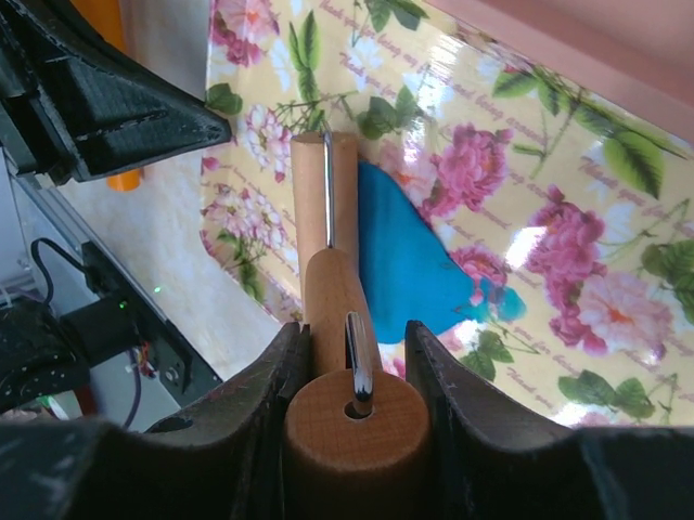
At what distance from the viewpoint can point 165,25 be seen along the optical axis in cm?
29.9

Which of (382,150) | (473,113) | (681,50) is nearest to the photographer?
(681,50)

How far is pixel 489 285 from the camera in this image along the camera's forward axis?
207 mm

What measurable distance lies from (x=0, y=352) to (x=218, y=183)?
0.917 feet

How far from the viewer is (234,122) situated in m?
0.289

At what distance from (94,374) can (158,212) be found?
0.494 m

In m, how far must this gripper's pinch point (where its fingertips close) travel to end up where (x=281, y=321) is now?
0.179

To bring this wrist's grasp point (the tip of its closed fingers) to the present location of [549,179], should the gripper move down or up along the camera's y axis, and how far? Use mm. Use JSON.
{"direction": "up", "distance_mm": 52}

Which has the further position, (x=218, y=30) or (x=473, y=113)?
(x=218, y=30)

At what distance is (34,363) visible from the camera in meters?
0.431

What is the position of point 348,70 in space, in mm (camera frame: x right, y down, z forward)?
(1, -87, 215)

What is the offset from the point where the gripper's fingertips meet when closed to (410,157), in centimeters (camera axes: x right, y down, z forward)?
(2.3, -6.8, 6.1)

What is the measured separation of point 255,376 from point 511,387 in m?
0.159

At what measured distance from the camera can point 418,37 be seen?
0.186 metres

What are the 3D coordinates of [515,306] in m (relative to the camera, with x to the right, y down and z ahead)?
(0.074, 0.020, 0.201)

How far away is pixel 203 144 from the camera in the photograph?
0.281 metres

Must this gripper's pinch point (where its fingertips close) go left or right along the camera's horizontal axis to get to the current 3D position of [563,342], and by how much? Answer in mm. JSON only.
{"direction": "right", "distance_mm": 86}

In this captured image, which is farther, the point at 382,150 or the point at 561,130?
the point at 382,150

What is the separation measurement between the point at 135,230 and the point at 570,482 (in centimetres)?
48.5

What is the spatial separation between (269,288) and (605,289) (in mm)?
216

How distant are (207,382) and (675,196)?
0.443m

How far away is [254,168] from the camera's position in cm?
29.2

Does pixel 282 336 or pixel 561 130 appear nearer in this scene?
pixel 282 336

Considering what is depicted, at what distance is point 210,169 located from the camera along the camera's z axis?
0.307 meters

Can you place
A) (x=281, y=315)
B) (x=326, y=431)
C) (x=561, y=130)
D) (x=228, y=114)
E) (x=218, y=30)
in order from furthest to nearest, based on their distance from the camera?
(x=281, y=315)
(x=228, y=114)
(x=218, y=30)
(x=561, y=130)
(x=326, y=431)

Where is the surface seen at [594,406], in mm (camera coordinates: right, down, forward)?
(107, 63, 194)

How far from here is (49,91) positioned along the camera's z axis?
243mm
